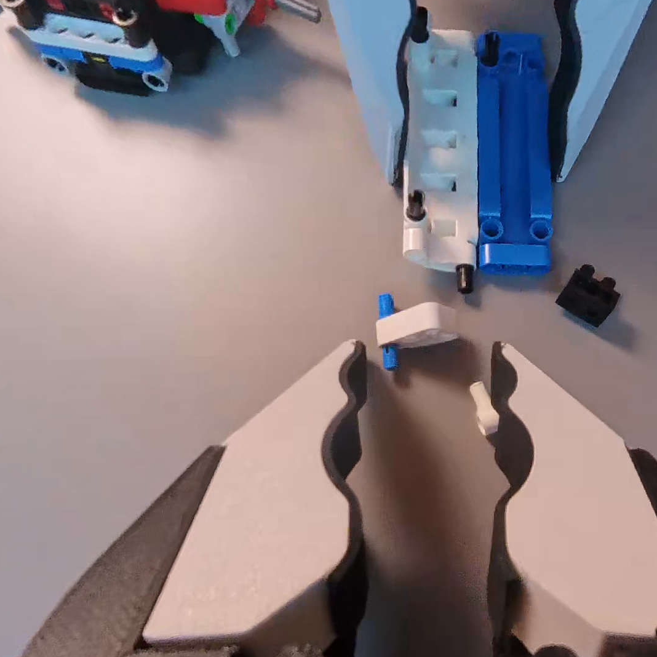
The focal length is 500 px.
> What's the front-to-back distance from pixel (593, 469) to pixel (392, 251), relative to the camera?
The camera's distance to pixel (392, 251) is greater than its distance to pixel (593, 469) by 90 mm.
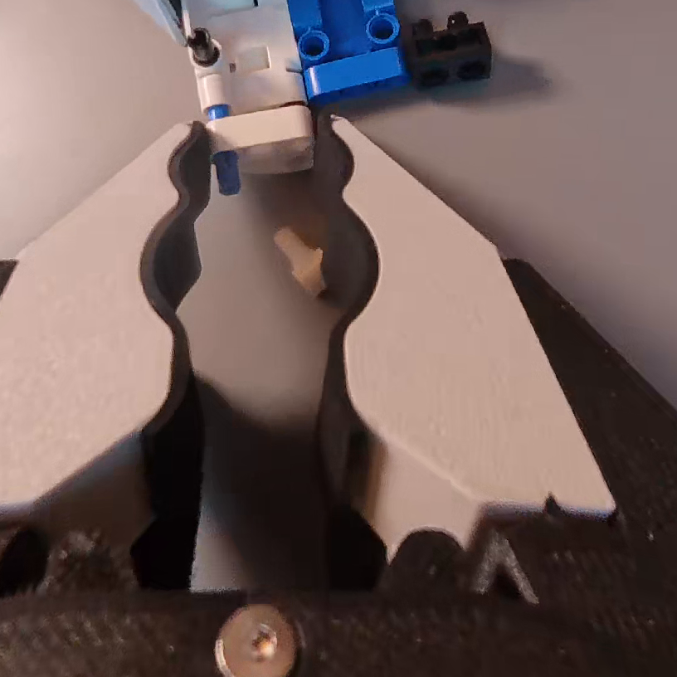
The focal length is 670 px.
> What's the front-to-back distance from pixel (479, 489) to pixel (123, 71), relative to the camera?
The camera's distance to pixel (123, 71) is greater than its distance to pixel (479, 489) by 84 mm.
